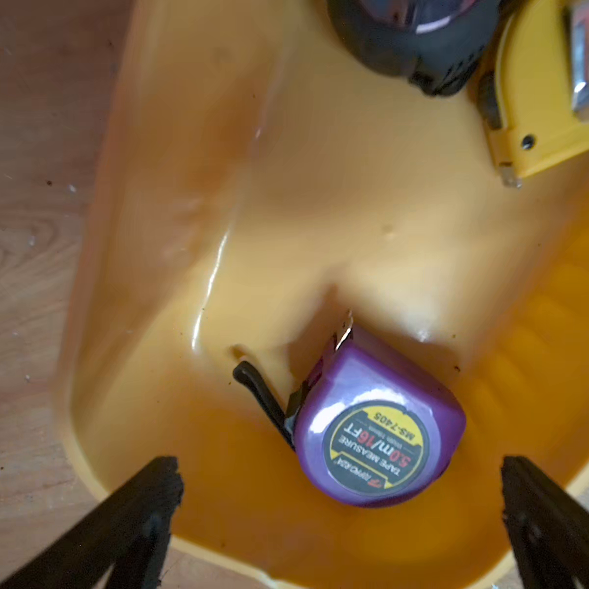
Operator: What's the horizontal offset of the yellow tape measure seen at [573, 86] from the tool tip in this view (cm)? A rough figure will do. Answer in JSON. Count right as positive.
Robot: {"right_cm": 8}
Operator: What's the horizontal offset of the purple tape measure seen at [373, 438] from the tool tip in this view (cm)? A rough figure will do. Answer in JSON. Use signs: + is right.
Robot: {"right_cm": 2}
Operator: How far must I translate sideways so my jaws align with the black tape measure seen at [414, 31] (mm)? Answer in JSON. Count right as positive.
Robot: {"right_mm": 24}
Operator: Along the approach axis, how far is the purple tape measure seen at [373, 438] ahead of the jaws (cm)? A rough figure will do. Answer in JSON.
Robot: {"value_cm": 4}
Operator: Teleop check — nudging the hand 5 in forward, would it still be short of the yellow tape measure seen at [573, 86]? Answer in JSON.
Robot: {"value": false}
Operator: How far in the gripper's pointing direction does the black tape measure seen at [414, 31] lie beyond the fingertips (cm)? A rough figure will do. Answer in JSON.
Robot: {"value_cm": 6}
